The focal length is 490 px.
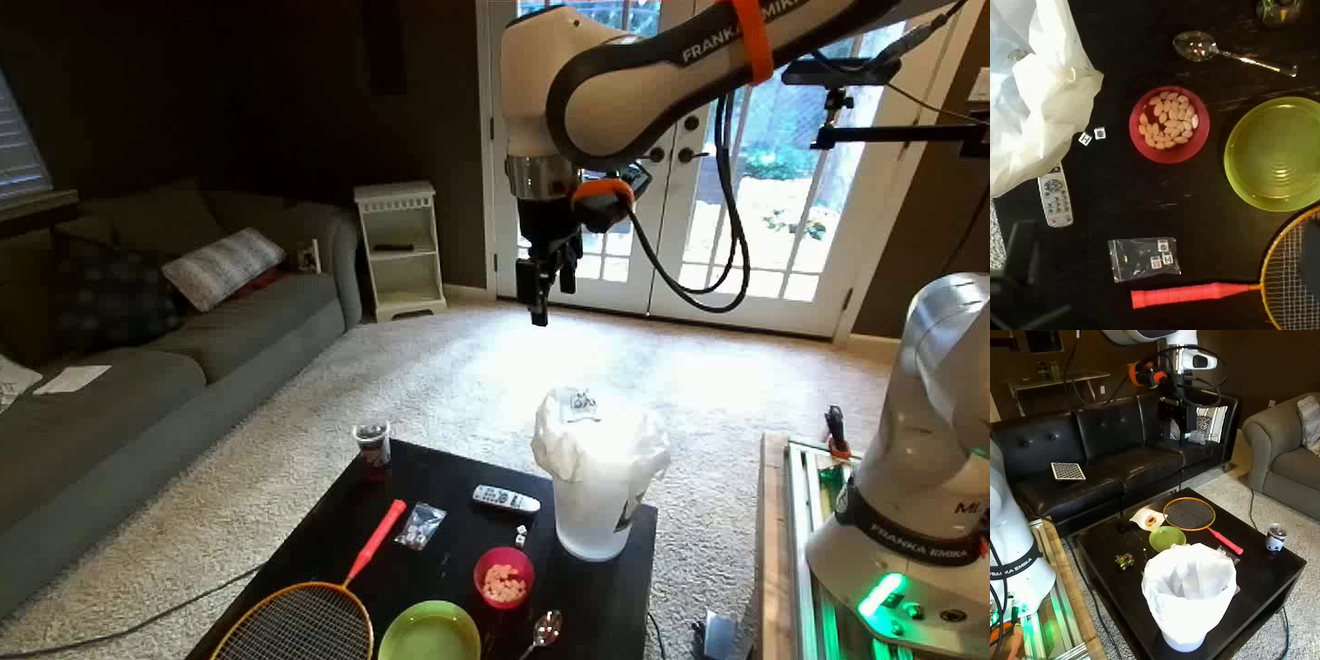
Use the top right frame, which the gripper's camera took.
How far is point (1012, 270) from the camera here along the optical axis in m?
0.122

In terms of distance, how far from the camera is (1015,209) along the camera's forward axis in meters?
0.843

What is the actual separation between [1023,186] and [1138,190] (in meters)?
0.198

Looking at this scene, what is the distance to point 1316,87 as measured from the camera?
80.3 centimetres

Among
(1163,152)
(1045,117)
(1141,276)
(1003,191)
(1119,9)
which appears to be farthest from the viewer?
(1141,276)

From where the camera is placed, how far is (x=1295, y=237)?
84.4 centimetres

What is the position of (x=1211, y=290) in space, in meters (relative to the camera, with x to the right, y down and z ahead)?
(0.096, 0.221, 0.877)

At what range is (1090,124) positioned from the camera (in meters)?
0.805

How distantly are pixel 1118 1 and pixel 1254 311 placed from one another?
584mm

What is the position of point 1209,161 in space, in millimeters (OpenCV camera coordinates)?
(87, -5, 830)

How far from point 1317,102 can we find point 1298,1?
0.155 metres

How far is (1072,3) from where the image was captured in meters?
0.753

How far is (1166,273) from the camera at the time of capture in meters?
0.877

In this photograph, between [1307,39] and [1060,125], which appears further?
[1307,39]

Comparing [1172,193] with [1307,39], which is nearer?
[1307,39]

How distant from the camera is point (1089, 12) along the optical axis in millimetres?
757

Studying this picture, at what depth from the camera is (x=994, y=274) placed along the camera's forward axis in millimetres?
115

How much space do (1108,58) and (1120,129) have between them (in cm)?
11.6

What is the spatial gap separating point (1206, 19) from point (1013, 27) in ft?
1.080

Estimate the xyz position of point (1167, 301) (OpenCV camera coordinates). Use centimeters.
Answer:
(2.1, 24.5, 88.7)

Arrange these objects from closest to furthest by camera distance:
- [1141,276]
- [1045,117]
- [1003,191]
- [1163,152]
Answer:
[1045,117]
[1003,191]
[1163,152]
[1141,276]

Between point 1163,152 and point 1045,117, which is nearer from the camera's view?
point 1045,117

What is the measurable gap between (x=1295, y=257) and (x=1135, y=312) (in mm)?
296
